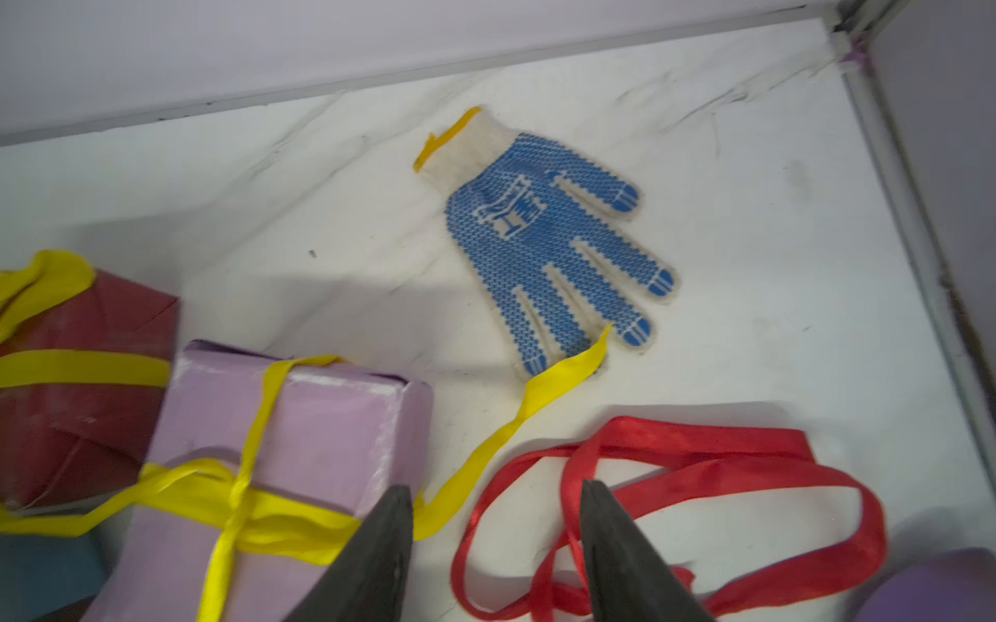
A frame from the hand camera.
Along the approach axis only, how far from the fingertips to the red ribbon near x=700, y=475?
Close to 8.8 cm.
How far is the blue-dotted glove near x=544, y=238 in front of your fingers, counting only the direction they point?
19.9 cm in the pointing direction.
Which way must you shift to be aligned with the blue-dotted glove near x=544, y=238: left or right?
Right, that's it.
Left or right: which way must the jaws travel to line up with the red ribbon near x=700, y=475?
It's right for the red ribbon near x=700, y=475.
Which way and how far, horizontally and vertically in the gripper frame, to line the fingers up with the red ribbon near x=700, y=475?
The gripper should go 12.8 cm right and 9.7 cm down.
